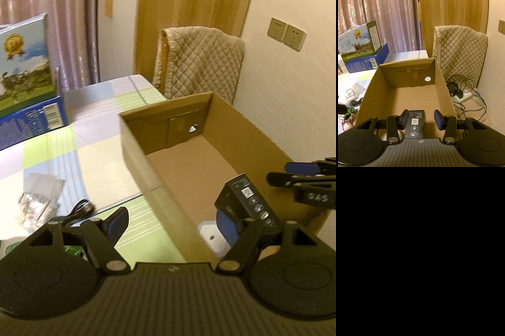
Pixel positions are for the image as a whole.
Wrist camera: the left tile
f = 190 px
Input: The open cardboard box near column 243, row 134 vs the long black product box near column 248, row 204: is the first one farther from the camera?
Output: yes
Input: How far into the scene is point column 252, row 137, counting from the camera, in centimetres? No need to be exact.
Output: roughly 34 cm
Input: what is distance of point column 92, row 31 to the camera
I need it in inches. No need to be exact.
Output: roughly 39 in
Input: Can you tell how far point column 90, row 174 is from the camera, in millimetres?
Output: roughly 377 mm
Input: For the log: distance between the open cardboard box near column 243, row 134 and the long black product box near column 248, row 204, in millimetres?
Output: roughly 148 mm
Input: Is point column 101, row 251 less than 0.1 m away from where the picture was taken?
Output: yes
